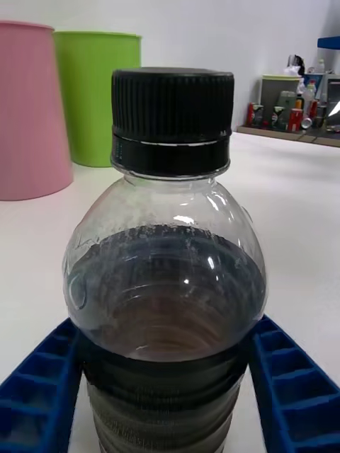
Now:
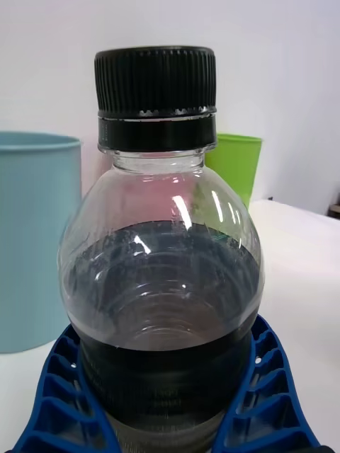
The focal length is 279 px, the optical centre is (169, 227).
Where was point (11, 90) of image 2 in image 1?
out of view
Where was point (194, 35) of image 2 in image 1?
out of view
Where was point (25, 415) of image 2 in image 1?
out of view
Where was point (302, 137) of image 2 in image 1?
[196, 49]
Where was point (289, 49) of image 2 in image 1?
out of view
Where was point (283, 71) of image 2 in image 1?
out of view
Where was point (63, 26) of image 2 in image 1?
out of view
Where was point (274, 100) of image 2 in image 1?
out of view
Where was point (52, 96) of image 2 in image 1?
out of view
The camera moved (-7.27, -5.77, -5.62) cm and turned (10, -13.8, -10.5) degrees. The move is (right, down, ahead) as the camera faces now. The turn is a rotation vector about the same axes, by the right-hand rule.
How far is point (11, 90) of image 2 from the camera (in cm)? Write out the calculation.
Same point in image 1: out of view, so can't triangulate
Depth ≈ 41.4 cm
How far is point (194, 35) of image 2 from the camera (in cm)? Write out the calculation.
Same point in image 1: out of view, so can't triangulate
Depth ≈ 57.7 cm
